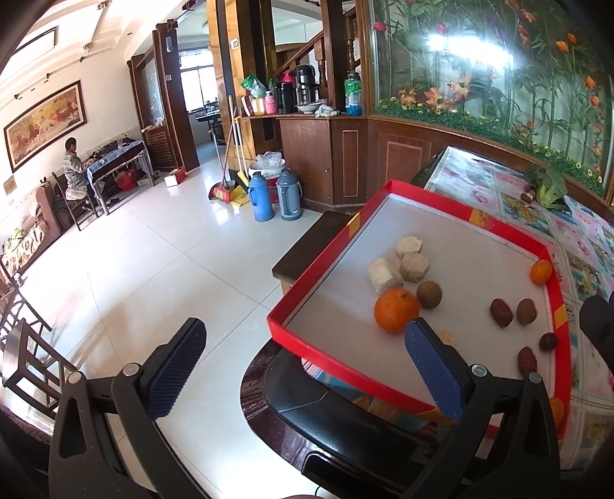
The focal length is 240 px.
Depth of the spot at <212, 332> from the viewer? 1007 mm
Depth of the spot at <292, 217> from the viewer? 1664 mm
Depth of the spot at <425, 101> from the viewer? 1010 mm
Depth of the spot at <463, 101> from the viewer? 884 mm
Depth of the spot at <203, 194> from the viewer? 2233 mm
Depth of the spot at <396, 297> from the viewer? 148 mm
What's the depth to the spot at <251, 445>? 618 mm
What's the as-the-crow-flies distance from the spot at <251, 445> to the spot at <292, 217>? 1409 mm
